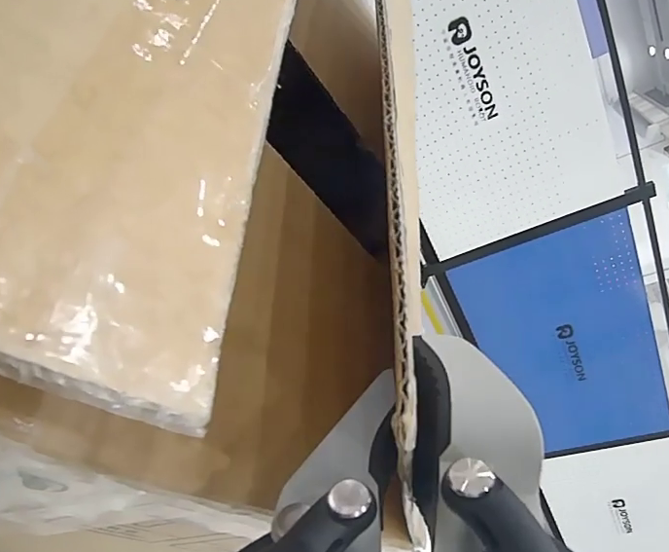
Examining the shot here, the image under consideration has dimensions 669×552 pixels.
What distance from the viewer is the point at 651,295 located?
2.248 meters

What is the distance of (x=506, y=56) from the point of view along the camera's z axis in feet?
6.681

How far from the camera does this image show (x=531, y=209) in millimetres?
2278

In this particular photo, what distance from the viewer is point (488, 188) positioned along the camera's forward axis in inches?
91.03

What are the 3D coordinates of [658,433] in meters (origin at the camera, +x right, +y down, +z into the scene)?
(1.987, 0.986, 2.515)

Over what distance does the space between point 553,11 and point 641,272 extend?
127.0 centimetres

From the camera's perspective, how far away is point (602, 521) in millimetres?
2898

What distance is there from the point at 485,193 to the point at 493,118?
1.158 feet

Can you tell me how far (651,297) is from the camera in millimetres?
2263

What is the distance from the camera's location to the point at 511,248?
239.8cm

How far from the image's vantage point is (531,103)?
2.075 meters

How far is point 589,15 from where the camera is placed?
185.8 centimetres

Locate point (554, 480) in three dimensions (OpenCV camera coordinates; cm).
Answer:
(147.9, 143.6, 288.9)

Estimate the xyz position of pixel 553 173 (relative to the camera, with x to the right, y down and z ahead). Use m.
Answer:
(1.011, -0.469, 2.161)
